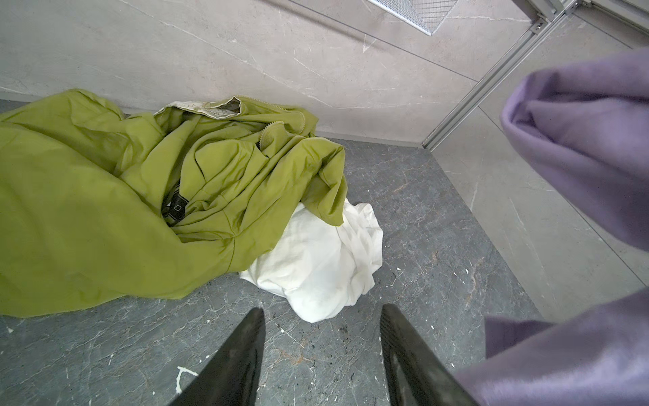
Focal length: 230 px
### Give me the fingertip distance to the cloth seen at (323, 261).
[A] 34.6cm
[B] 23.8cm
B

### Give me the fingertip distance to the olive-green garment seen at (93, 168).
[A] 18.3cm
[B] 30.4cm
B

